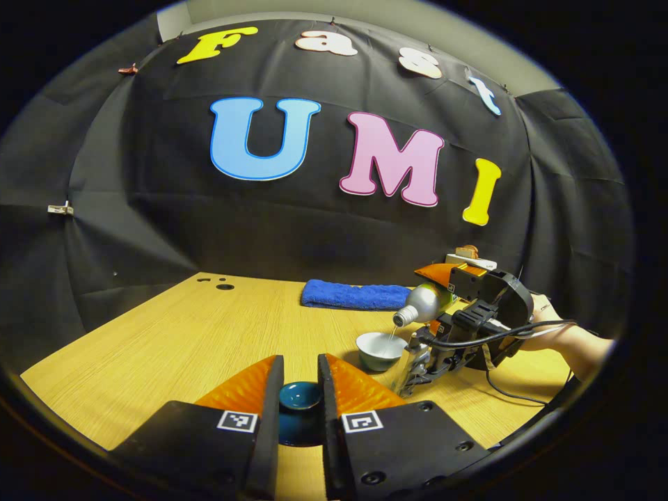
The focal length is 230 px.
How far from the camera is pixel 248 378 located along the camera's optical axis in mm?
97

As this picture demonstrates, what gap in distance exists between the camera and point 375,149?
0.630 meters

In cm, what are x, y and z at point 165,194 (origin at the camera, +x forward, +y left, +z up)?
(50.5, 50.5, 20.1)

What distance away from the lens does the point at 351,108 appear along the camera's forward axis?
58.0 cm

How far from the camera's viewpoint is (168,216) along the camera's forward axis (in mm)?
532

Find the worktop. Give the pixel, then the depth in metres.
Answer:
[184,334], 0.278 metres

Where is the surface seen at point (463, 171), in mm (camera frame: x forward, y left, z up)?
(721, -530, 352)

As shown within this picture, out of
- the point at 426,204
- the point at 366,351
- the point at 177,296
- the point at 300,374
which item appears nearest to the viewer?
the point at 300,374

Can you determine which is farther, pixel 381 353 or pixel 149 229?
pixel 149 229

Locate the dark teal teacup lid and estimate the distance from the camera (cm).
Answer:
(300, 395), 10.1 cm

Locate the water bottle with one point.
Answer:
[422, 307]

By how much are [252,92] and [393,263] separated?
0.812 meters

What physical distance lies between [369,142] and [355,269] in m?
0.476

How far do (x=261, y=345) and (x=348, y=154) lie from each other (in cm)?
62.1

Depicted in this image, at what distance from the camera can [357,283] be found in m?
0.755

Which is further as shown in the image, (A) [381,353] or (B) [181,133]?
(B) [181,133]

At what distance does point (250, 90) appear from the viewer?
1.578 feet

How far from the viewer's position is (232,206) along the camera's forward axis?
0.590 metres

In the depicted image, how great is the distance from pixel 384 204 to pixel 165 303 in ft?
2.278

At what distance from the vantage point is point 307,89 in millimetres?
530

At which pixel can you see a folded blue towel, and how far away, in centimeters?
(353,293), 61.2 centimeters
